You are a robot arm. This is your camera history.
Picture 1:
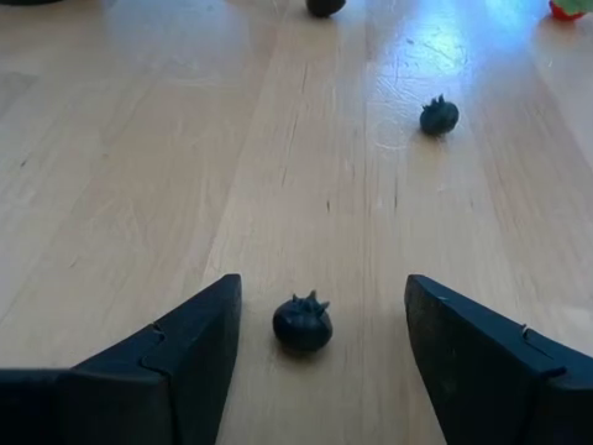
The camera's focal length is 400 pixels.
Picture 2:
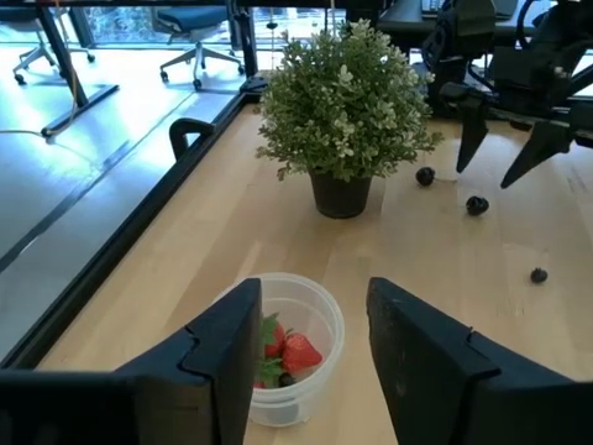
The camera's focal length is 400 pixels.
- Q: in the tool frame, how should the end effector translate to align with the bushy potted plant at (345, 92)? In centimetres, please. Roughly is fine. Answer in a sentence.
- The sideways and vertical offset from the gripper's axis to the bushy potted plant at (345, 92) is 5 centimeters to the right and 5 centimeters up.
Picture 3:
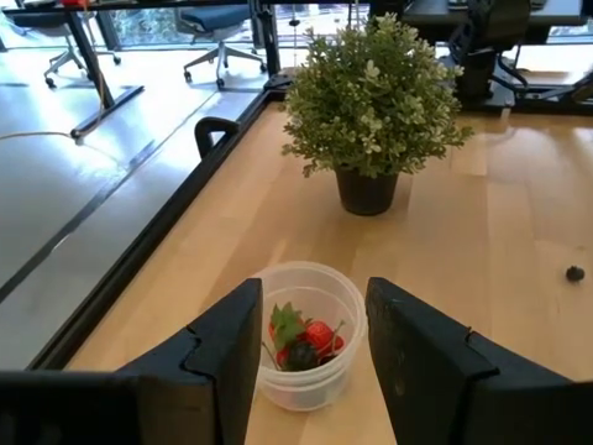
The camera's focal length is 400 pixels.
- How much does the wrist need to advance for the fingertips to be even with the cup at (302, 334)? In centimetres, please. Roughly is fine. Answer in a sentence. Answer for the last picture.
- The along-axis distance from the fingertips to the cup at (302, 334) works out to 19 centimeters.
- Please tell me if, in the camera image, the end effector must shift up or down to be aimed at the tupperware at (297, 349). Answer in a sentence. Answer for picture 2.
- For the fingers to point right at the tupperware at (297, 349), the wrist-cam view says move down.
